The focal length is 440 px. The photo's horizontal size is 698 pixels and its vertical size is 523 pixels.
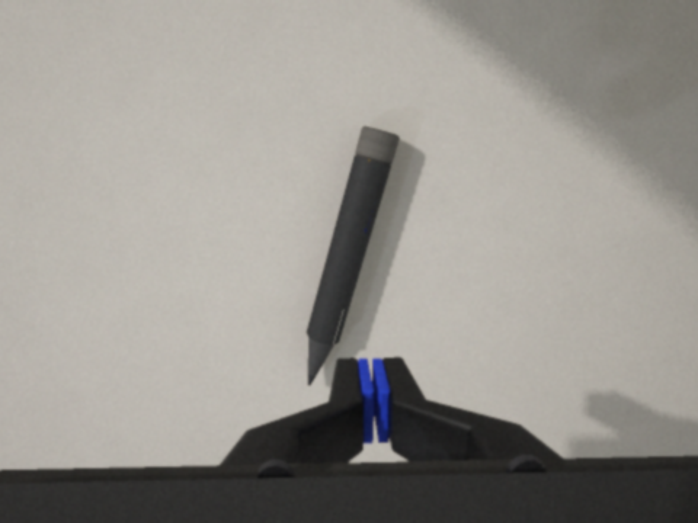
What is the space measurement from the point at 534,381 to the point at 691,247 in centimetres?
10.4

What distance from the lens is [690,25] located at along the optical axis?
0.199 meters

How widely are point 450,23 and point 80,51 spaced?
6.61 inches

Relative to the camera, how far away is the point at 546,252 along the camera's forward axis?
22.6 cm

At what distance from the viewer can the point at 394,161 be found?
212 millimetres

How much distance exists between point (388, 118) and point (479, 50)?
5.0 centimetres

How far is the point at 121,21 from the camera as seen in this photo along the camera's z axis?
0.634 ft

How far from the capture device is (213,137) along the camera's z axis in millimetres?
208

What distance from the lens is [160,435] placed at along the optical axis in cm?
25.1

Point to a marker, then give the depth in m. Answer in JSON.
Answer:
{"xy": [349, 243], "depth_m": 0.204}

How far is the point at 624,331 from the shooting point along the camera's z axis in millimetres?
239

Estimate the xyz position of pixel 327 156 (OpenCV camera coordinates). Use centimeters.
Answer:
(-1.0, -5.1, 21.1)

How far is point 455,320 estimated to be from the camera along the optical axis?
23.5cm

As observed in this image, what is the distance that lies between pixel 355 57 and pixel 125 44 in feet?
0.343

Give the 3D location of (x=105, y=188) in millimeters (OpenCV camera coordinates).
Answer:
(-120, -36, 213)
